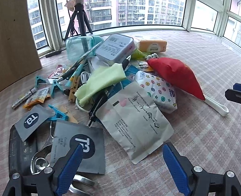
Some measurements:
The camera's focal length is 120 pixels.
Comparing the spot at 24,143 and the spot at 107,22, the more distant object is the spot at 107,22.
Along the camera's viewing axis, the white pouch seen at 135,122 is 16.0 cm out.
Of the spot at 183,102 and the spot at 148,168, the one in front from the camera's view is the spot at 148,168.
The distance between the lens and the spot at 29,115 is 19.3 cm.
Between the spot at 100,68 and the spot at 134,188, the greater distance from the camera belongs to the spot at 100,68.
